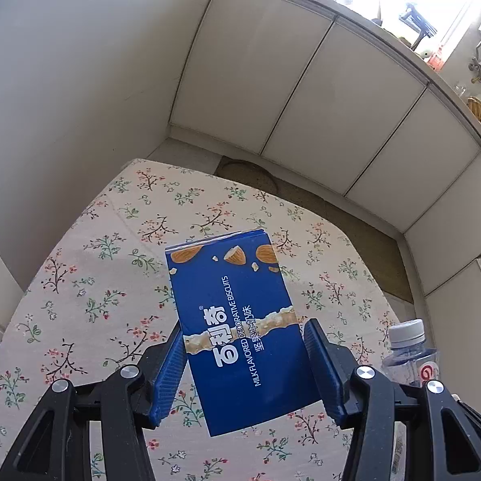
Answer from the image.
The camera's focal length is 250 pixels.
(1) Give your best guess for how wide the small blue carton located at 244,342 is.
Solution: 2.1 in.
